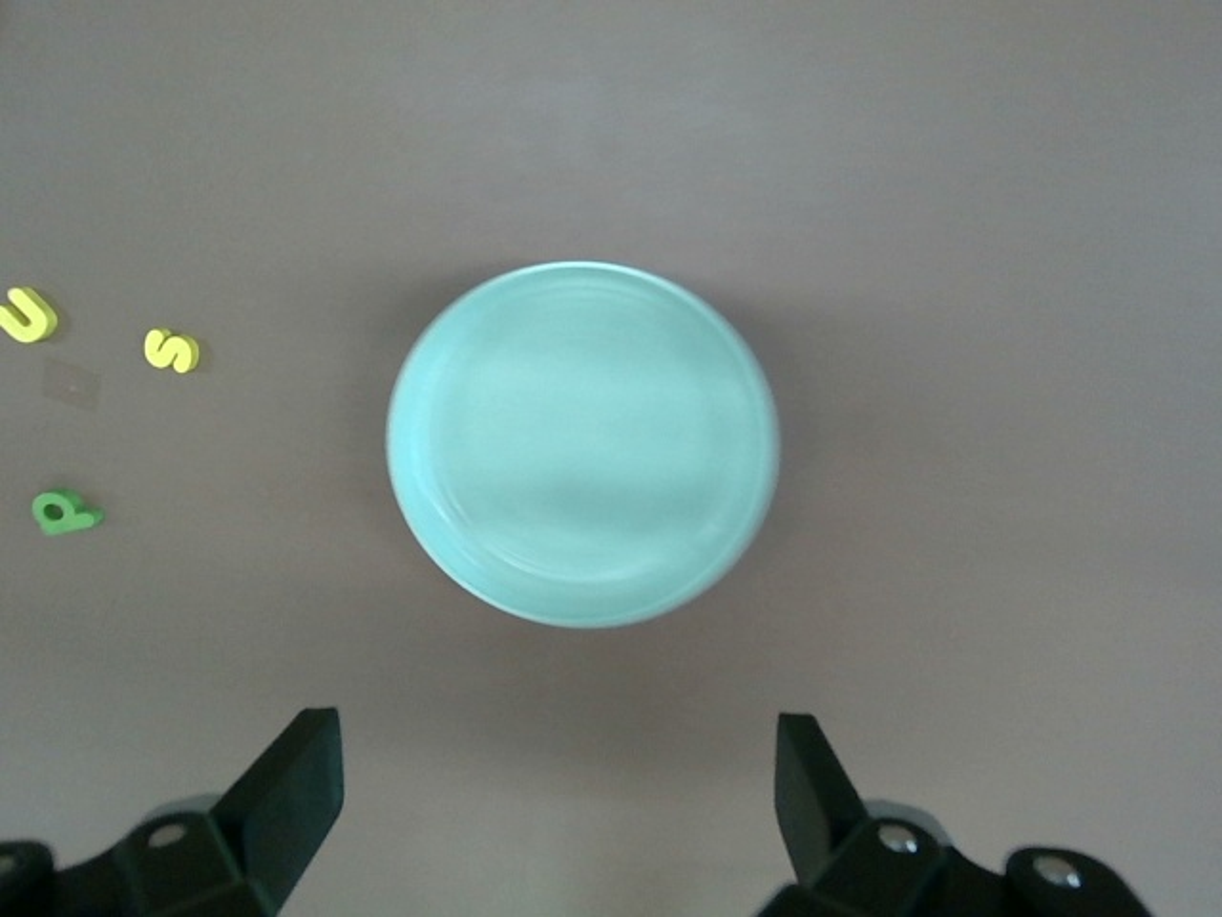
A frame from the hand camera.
Prompt: teleop here, will the round mid-blue plate seen at (583,419) fit between the pads at 340 mm open? Write 1 for yes and 0 for no.
Response: 1

